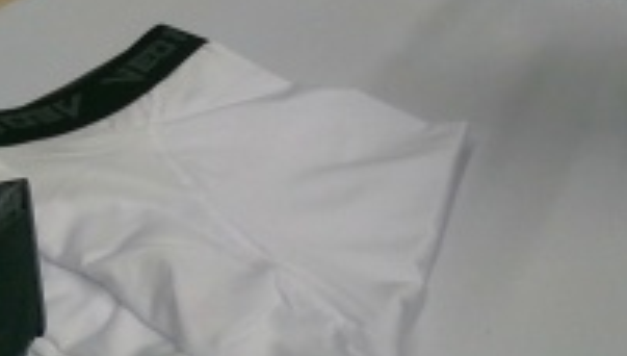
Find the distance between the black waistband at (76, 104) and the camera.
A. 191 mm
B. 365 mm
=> B
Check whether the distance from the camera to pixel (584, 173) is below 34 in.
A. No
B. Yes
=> B
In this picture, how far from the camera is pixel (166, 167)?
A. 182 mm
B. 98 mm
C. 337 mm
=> C
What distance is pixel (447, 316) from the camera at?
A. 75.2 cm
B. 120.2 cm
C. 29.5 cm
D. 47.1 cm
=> C
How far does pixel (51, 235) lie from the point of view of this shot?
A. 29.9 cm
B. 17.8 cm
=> A
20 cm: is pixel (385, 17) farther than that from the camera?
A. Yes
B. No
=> A
